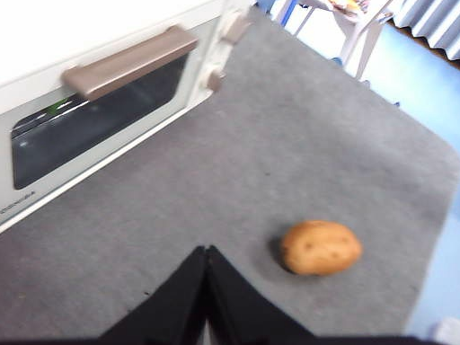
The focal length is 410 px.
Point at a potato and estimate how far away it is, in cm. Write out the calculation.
Pixel: (322, 247)
Edges: (279, 247), (362, 247)
Size in pixels = 362 - 279 = 83 px
Physical size ≈ 9.5 cm
Distance from the camera = focal length · physical size / size in pixels = 410 · 9.5 / 83 = 46.9 cm
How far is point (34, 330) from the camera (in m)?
0.363
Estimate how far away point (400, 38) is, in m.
2.923
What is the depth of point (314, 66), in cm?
78.7
